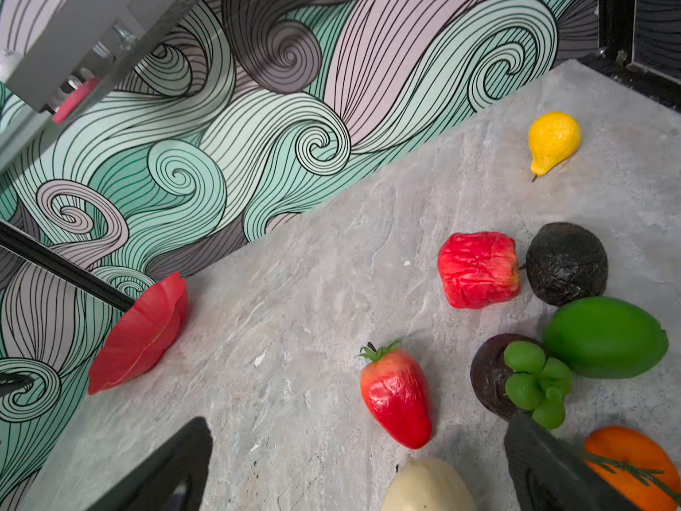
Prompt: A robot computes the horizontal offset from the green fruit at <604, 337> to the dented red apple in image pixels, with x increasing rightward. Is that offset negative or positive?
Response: negative

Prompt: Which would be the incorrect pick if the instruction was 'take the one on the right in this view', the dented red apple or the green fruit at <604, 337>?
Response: the dented red apple

